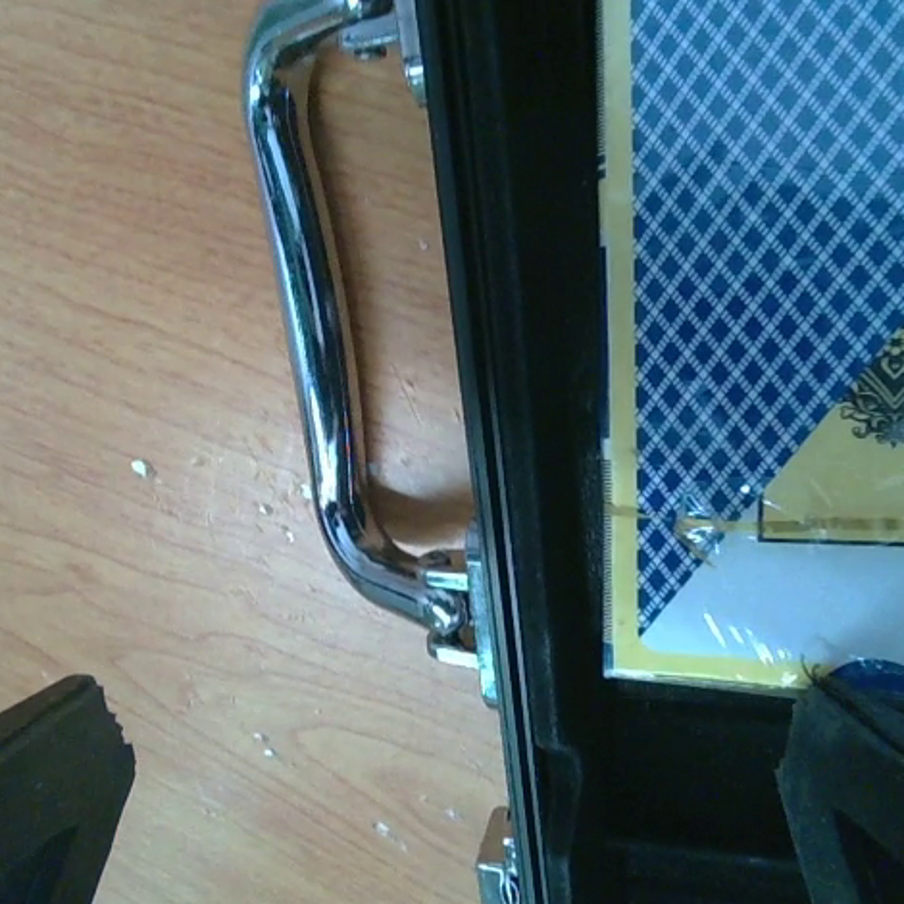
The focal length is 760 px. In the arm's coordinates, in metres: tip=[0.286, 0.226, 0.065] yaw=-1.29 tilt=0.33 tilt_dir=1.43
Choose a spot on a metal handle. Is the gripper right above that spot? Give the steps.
Metal handle: pixel (299, 22)
Going straight down, the gripper lands at: (486, 646)
Offset right in the picture ≈ -0.034 m
Offset up in the picture ≈ 0.087 m
Picture right, in the arm's axes = (cos(yaw), sin(yaw)) = (cos(-1.29), sin(-1.29)) = (0.277, -0.961)
Picture up, in the arm's axes = (-sin(yaw), cos(yaw)) = (0.961, 0.277)
Move = offset right × picture right + offset up × picture up = -0.034 × (0.277, -0.961) + 0.087 × (0.961, 0.277) = (0.074, 0.057) m
New position = tip + move = (0.286, 0.226) + (0.074, 0.057) = (0.360, 0.283) m
Length of the move = √(0.074² + 0.057²) = 0.093 m
Lined up (within 0.02 m)? 0.093 ≥ 0.02, so no
